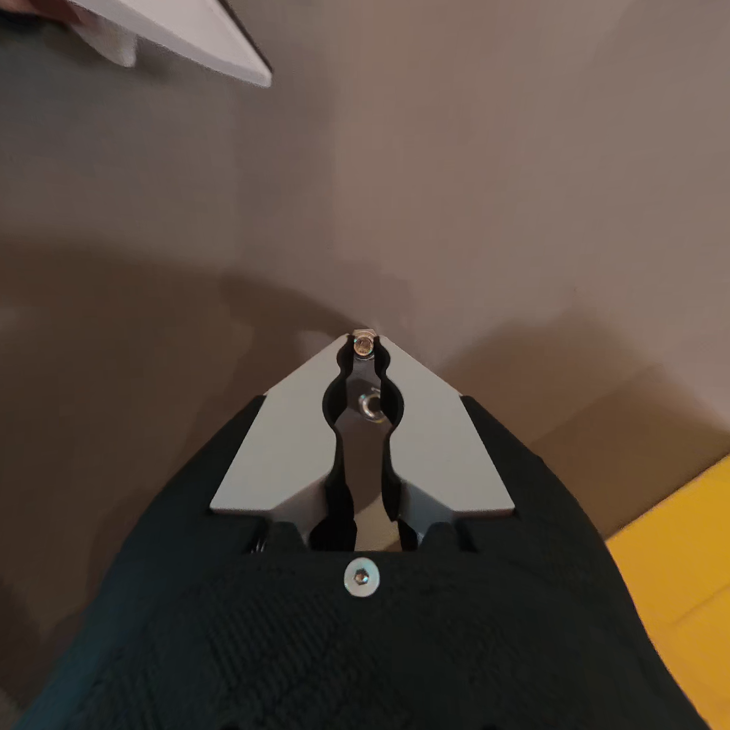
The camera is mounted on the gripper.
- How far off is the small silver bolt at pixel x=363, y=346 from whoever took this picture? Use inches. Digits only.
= 5.6
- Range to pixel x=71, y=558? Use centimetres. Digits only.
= 16.4
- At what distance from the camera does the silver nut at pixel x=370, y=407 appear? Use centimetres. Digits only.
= 16.7
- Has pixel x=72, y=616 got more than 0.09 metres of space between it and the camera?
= yes
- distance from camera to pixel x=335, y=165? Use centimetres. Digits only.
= 15.8
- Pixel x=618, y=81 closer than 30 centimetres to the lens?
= yes
